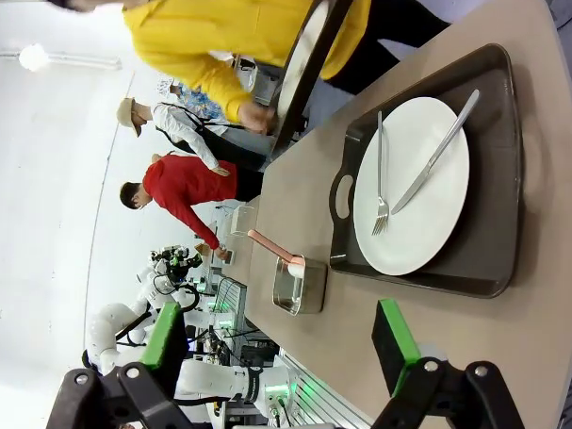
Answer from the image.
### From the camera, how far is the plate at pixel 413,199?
Somewhere near 18.0 in.

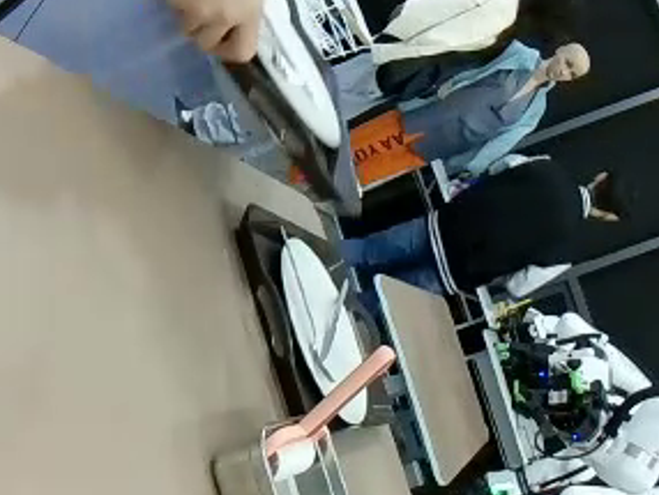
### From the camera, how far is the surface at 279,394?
Somewhere near 35.4 in.

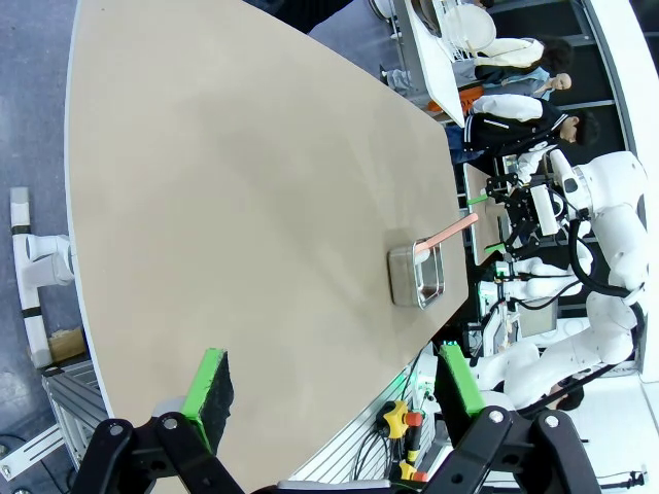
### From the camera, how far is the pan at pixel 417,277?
Somewhere near 25.6 in.

